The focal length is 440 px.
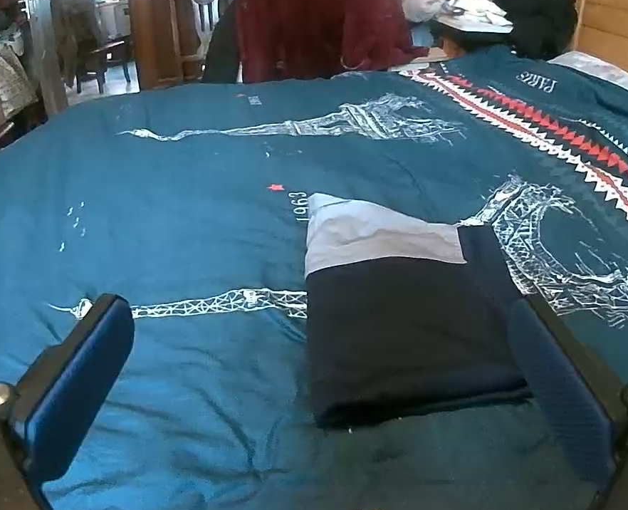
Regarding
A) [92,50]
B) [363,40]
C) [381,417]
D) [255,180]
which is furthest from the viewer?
[92,50]

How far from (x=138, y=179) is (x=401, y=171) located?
48.3cm

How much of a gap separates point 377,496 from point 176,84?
199.0 cm

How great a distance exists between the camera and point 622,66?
1090 mm

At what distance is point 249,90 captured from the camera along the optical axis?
4.044ft

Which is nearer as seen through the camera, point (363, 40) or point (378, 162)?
point (378, 162)

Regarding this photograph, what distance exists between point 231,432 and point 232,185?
47.4cm

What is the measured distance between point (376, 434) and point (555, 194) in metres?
0.517

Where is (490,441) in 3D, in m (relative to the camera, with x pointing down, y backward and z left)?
(0.176, -0.354, -0.157)

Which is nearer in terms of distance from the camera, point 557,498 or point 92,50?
point 557,498

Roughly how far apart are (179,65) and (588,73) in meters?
1.693

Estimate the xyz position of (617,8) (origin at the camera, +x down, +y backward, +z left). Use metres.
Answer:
(-0.790, -1.062, -1.059)

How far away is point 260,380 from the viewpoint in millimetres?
424

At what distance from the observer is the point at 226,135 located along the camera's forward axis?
36.66 inches

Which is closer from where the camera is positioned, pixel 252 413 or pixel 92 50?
pixel 252 413

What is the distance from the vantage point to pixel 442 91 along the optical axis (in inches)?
45.51

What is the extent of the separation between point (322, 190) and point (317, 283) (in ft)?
0.843

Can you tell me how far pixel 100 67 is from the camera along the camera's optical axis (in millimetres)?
3274

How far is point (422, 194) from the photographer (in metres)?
0.709

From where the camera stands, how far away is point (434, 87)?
119.5 centimetres

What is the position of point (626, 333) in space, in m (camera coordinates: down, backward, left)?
(0.110, -0.419, -0.364)

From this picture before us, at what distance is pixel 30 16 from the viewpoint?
1577 mm

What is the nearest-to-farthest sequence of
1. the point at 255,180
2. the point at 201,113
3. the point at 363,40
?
the point at 255,180 < the point at 201,113 < the point at 363,40
